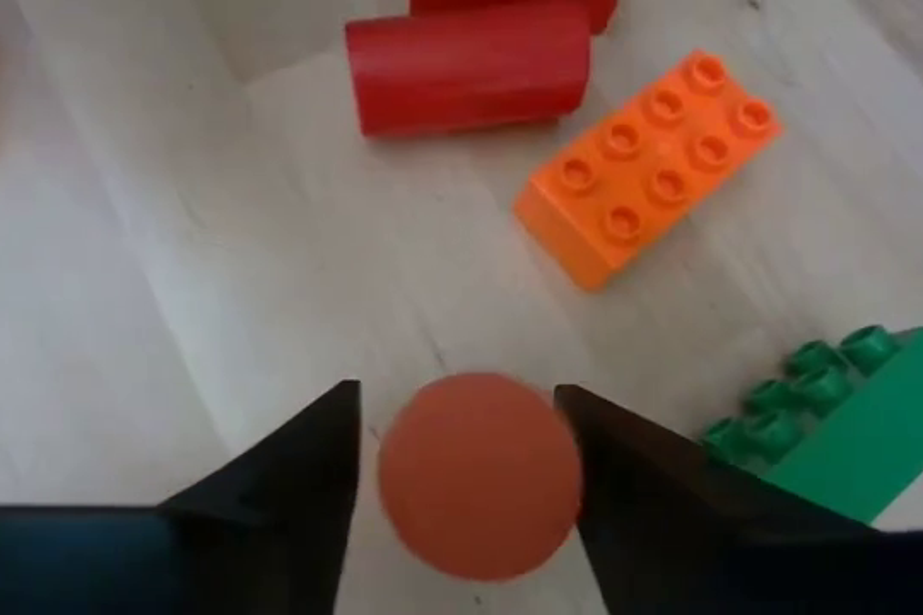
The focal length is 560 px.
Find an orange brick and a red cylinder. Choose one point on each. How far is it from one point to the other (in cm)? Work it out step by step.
Orange brick: pixel (645, 163), depth ≈ 13.7 cm
Red cylinder: pixel (469, 69), depth ≈ 13.7 cm
Offset across the image ≈ 5.0 cm
Depth offset = 13.7 - 13.7 = 0.0 cm
Distance = sqrt(offset across the image^2 + depth offset^2) = sqrt(5.0^2 + 0.0^2) = 5.0 cm
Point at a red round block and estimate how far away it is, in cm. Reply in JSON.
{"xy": [477, 475], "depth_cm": 7.7}
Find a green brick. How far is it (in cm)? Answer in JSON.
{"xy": [831, 426], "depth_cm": 10.9}
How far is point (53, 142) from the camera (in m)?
0.15
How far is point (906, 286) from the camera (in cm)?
15.4
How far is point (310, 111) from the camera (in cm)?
16.0
